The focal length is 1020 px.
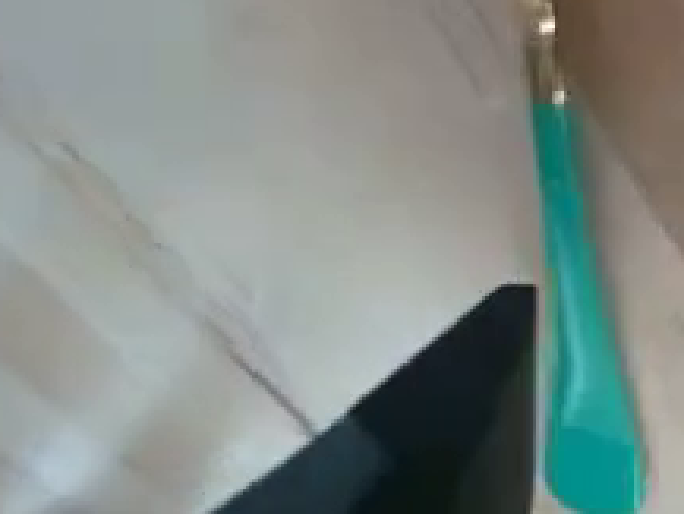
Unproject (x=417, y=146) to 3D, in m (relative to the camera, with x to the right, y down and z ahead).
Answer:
(0.010, -0.014, 0.133)

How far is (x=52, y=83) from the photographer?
16.0 cm

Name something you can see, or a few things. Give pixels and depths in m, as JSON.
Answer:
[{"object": "green handle", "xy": [565, 297], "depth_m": 0.137}]

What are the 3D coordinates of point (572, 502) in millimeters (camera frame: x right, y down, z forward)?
(41, 43, 181)

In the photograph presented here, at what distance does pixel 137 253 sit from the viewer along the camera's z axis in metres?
0.19

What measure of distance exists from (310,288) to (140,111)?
40 mm

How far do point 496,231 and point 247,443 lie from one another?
11.0 centimetres

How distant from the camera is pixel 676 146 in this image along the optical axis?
11.3 centimetres

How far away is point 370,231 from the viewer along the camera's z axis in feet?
0.50

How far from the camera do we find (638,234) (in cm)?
12.7

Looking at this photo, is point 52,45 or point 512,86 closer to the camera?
point 512,86

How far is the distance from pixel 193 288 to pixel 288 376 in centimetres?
2.6

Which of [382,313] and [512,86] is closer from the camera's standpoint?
[512,86]

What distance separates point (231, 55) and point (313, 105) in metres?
0.01

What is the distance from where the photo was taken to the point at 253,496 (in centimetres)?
6.8

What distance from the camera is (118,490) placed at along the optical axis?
0.968 feet

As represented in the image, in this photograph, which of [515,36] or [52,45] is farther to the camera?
[52,45]

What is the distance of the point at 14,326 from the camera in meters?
0.24
